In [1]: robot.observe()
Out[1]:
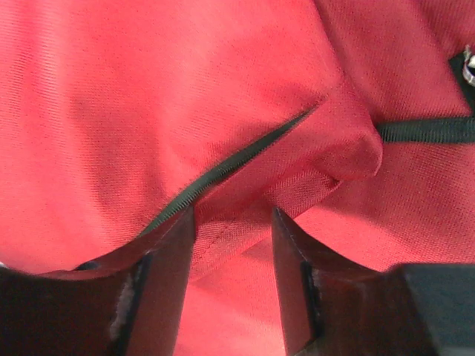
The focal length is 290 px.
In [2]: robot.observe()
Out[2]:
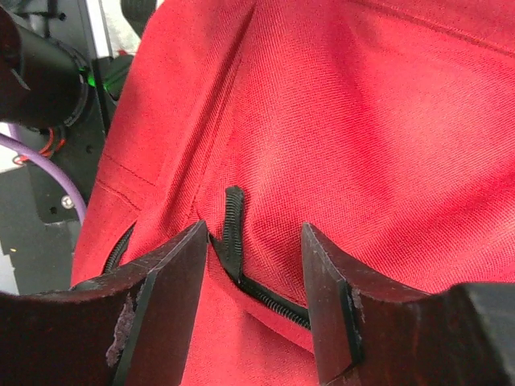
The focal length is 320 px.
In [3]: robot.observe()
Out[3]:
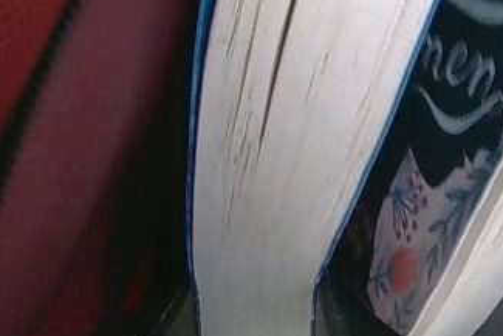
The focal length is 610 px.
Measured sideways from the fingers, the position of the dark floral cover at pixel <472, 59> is 41 mm right.
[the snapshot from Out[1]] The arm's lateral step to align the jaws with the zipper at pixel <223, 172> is 5 mm left.
